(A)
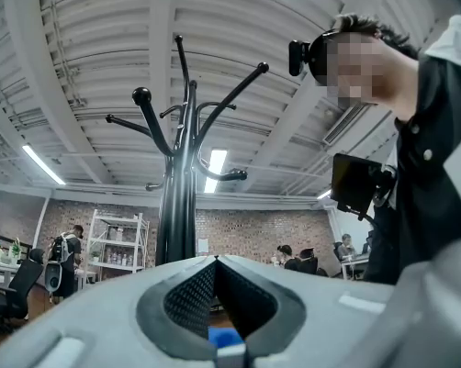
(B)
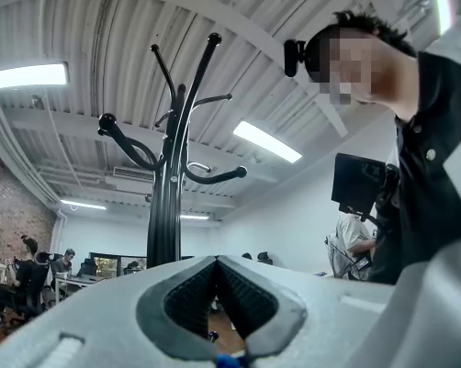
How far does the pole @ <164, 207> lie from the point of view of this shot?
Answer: 0.18 meters
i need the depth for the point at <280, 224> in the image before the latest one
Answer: 3.82 meters
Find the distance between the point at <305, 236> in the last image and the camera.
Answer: 2.62 meters
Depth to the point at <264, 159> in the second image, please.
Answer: 3.01 meters
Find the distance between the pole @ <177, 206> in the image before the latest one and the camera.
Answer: 0.19 meters
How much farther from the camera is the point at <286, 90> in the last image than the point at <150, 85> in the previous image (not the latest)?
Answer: 0.33 meters
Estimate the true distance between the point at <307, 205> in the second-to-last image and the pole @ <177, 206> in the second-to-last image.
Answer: 5.09 meters
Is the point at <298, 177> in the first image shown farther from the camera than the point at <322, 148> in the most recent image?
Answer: yes
